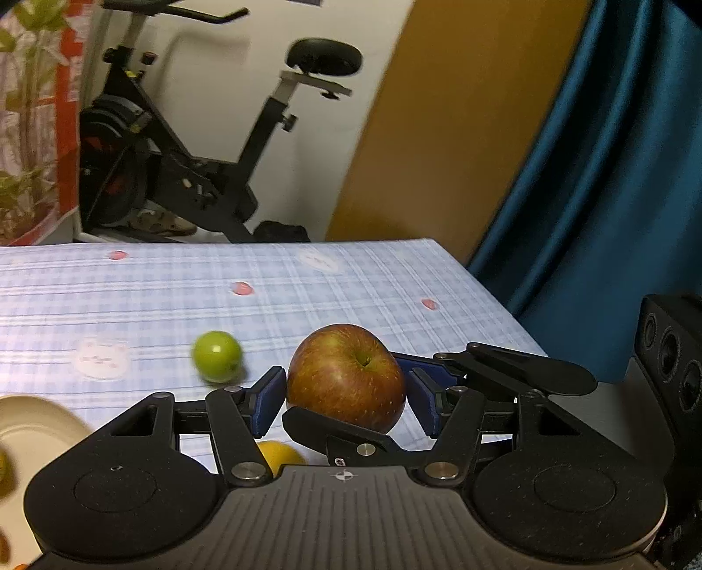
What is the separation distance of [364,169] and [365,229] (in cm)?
12.9

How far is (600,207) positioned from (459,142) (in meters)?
0.290

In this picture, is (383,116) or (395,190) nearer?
(383,116)

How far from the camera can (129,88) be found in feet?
2.294

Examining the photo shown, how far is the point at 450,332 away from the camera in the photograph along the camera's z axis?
1.327 ft

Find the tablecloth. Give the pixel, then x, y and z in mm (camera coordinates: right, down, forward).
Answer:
(132, 298), at (-218, 5, 281)

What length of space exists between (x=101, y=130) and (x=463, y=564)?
1221 millimetres

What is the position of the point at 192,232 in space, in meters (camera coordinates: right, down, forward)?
(-0.594, -0.236, 1.143)

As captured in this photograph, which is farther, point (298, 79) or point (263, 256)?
point (298, 79)

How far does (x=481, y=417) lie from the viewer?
78mm

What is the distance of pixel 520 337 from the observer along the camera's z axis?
1.470 ft

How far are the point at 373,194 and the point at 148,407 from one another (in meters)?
0.601

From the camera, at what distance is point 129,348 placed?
0.239 metres

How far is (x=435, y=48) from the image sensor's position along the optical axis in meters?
0.442

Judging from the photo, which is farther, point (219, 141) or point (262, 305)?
point (219, 141)

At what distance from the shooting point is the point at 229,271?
364 millimetres

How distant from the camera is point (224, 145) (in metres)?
1.103

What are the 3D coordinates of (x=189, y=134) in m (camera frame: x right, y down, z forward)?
(-0.620, -0.620, 1.065)
